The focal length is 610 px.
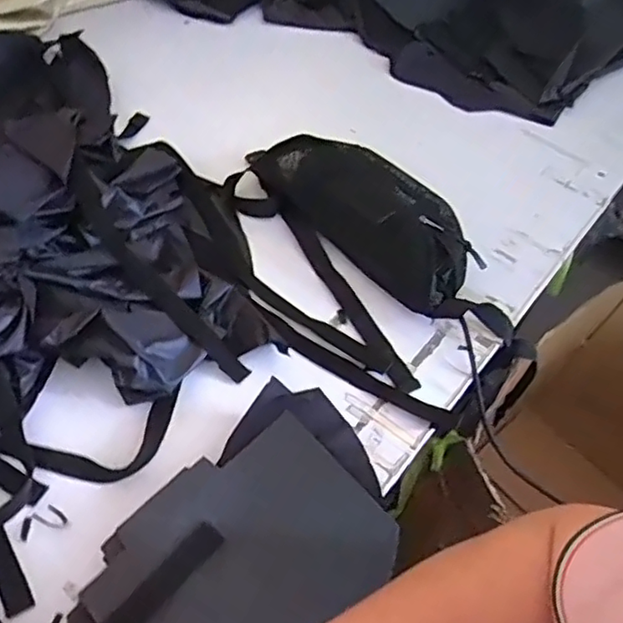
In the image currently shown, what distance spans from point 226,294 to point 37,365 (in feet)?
0.639

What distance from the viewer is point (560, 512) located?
1.272 ft

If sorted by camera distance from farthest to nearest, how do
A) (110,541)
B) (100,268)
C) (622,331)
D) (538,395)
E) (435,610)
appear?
(538,395) → (622,331) → (100,268) → (110,541) → (435,610)

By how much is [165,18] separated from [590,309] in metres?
0.925

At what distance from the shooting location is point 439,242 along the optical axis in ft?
2.144

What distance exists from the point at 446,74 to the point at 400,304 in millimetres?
485

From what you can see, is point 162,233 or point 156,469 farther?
point 162,233

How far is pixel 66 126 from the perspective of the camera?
2.041 ft

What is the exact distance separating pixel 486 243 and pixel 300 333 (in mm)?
267

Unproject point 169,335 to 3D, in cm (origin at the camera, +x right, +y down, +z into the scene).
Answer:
(-13.7, 2.4, 58.2)

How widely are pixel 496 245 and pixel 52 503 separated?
563mm

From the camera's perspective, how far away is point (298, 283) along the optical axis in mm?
677

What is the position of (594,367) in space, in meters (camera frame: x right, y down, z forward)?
(0.592, 0.119, 1.318)

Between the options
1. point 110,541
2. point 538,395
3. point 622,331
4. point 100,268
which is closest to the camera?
point 110,541

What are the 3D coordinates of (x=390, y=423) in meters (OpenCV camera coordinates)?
(0.075, 0.107, 0.587)

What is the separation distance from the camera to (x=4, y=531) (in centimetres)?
47.7

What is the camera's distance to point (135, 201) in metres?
0.622

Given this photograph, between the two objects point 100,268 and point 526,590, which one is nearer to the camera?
point 526,590

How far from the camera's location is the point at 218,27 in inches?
39.56

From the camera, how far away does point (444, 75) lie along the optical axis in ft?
3.217

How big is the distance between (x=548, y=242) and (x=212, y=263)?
41.2 cm

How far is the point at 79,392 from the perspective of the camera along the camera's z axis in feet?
1.850

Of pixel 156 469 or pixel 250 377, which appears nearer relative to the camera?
pixel 156 469
